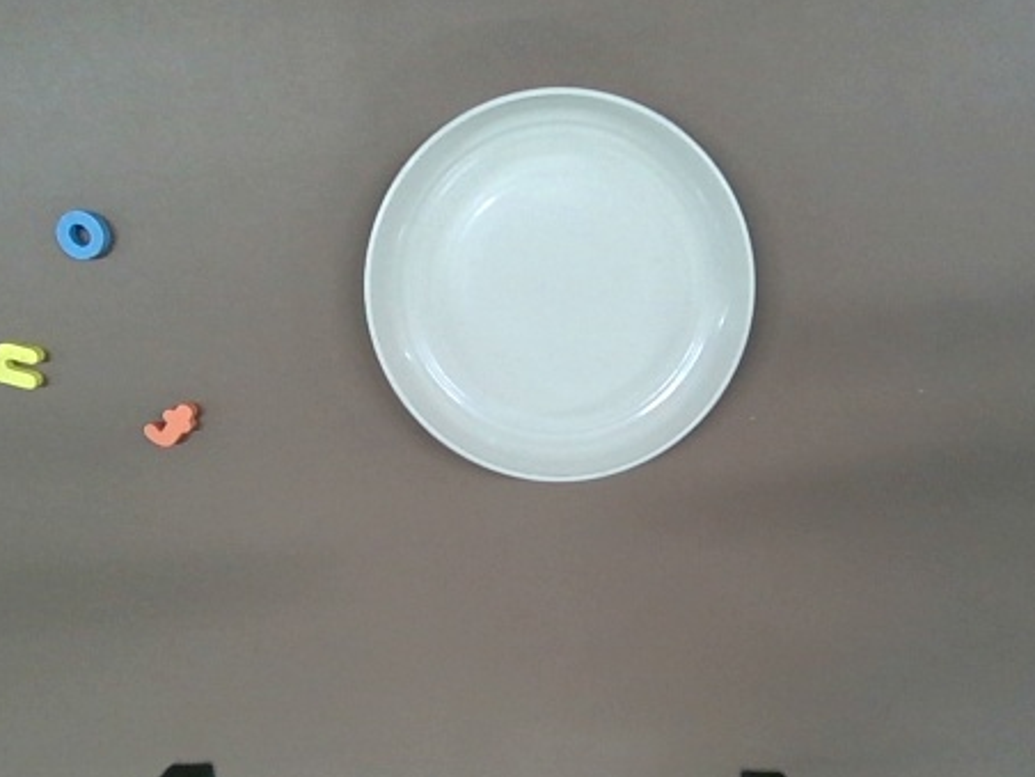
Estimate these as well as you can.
> I'm wondering whether the empty beige plate is less wide than 10 cm.
No.
> What distance separates the empty beige plate from the camera? Measure in cm. Leave out the unit.
46.7
